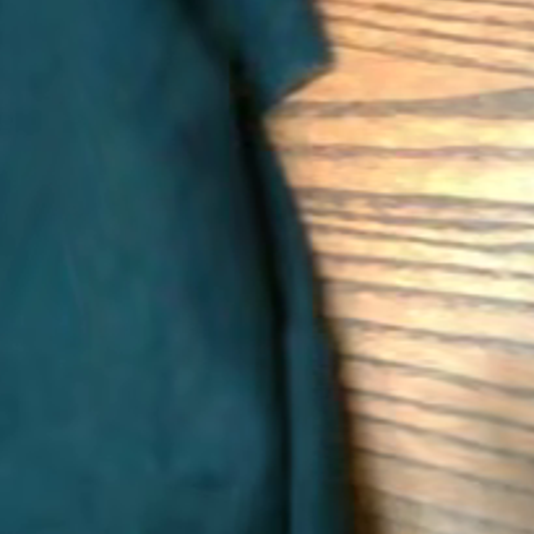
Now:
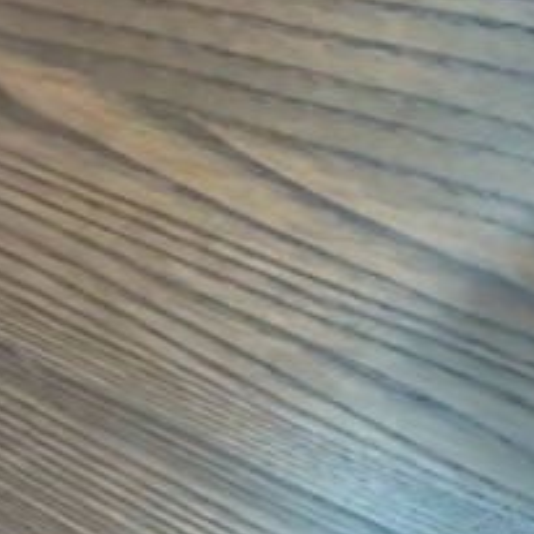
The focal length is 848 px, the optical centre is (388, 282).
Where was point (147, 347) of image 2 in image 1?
out of view
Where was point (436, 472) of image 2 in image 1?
out of view
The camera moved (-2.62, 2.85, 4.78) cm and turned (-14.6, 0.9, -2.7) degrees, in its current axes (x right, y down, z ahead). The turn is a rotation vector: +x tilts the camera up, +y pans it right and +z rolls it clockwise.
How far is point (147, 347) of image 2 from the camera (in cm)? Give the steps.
In image 1: out of view, so can't triangulate
Estimated depth: about 20.1 cm
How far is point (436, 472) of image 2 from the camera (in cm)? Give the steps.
In image 1: out of view, so can't triangulate
Estimated depth: about 18.2 cm
